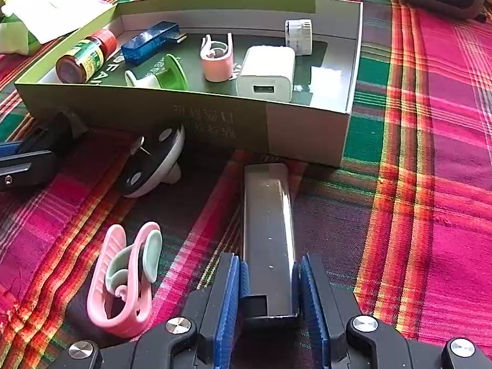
Measured horizontally, which is nearer the left border of the photo: the shiny bar or the pink clip?
the pink clip
If a gripper meant to grasp the leftmost of the shiny bar or the pink clip in the image slipped onto the other one, which did it end up grasping?
the shiny bar
